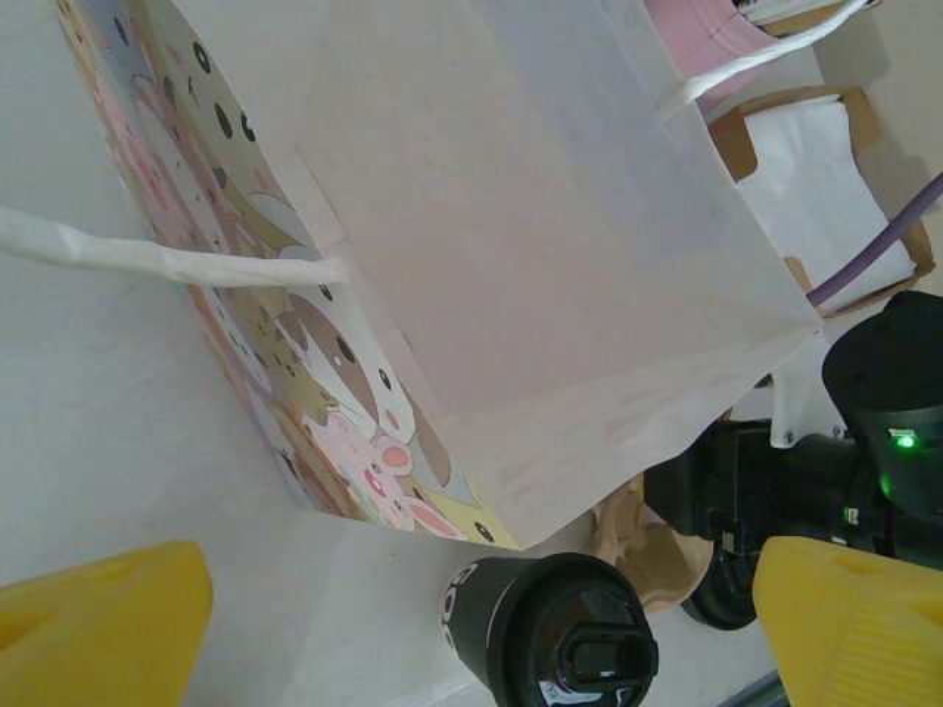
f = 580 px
Estimate the left/right move needed to align the gripper with the coffee near (553, 635). In cm, please. Roughly is fine.
3cm to the right

Do the fingers need to come up or go down in the wrist cam's view to aim at the coffee near (553, 635)?
down

Would moving the gripper 30cm in its pointing direction leave it still before the coffee near (553, 635)?
no

